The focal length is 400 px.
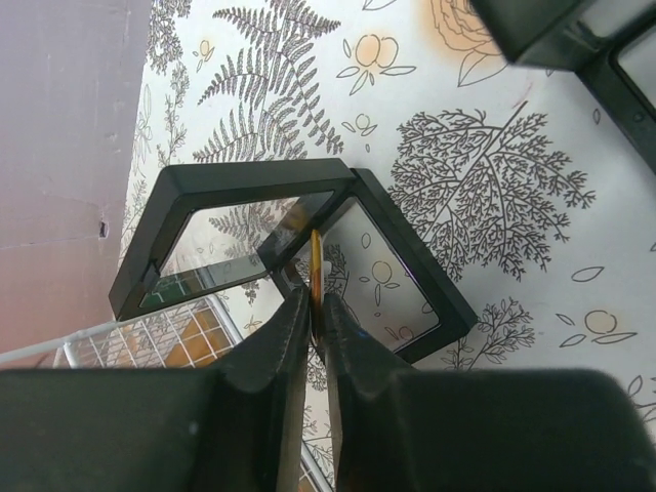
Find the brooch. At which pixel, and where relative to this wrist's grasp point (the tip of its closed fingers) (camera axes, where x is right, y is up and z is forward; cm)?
[317,261], offset (0.0, 1.4, -0.3)

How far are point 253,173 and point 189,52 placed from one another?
13.7cm

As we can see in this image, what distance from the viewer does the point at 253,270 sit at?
178 mm

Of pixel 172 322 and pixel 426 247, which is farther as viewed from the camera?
pixel 172 322

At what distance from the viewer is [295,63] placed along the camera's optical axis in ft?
0.54

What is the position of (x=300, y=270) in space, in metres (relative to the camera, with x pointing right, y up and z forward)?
(-0.008, -0.009, 0.179)

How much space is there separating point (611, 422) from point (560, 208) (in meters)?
0.10

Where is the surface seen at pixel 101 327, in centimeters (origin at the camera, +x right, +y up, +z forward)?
(-10.4, -3.7, 19.0)

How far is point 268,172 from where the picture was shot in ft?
0.38

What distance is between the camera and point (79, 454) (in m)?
0.03

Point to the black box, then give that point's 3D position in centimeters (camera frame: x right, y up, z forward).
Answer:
(246, 176), at (-2.0, 2.0, 11.0)

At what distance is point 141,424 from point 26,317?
38.5 centimetres

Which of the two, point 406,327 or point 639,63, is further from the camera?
point 406,327

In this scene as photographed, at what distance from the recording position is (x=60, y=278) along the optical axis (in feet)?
1.09

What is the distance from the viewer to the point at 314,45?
156 millimetres

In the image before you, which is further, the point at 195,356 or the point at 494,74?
the point at 195,356

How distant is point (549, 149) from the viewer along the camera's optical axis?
0.365ft

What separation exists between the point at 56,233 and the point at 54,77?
0.398 feet

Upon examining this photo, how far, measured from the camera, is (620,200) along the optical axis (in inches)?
4.06
